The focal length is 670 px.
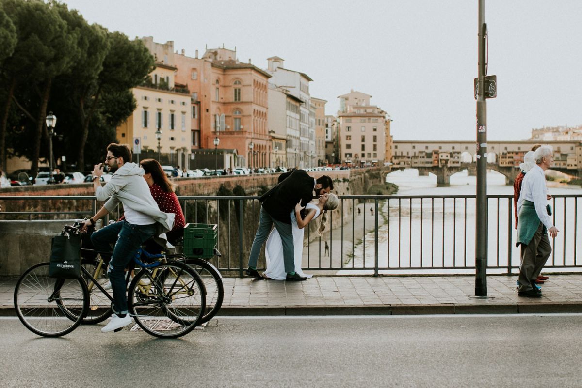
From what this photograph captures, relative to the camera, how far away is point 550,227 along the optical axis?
25.5ft

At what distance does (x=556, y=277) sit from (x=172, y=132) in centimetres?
6623

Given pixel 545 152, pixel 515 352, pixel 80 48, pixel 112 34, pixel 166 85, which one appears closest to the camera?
pixel 515 352

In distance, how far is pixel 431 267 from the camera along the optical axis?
997 centimetres

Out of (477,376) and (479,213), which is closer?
(477,376)

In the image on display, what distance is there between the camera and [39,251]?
31.0 feet

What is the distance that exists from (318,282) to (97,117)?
46972 mm

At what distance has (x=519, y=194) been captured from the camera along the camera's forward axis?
8.88 metres

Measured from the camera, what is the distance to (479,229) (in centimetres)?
817

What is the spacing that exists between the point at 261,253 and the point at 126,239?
1988cm

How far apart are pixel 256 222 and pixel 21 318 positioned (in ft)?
84.9

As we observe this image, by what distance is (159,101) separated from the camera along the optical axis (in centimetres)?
6975

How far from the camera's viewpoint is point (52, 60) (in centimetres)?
3766

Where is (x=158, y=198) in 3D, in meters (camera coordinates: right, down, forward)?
(-1.43, 0.05, 7.24)

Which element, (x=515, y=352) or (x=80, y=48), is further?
(x=80, y=48)

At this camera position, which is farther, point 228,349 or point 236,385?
point 228,349

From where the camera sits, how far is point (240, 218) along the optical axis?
9.49 metres

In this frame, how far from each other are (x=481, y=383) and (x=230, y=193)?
37004mm

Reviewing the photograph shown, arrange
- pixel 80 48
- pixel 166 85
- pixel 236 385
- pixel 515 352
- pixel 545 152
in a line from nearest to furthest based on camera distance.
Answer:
pixel 236 385
pixel 515 352
pixel 545 152
pixel 80 48
pixel 166 85

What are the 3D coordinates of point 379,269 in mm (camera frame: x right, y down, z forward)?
(1294, 1105, 9828)

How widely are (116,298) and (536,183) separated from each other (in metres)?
5.03

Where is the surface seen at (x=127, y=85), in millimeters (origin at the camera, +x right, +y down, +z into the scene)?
(-11824, -7848, 48312)

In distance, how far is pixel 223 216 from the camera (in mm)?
34812
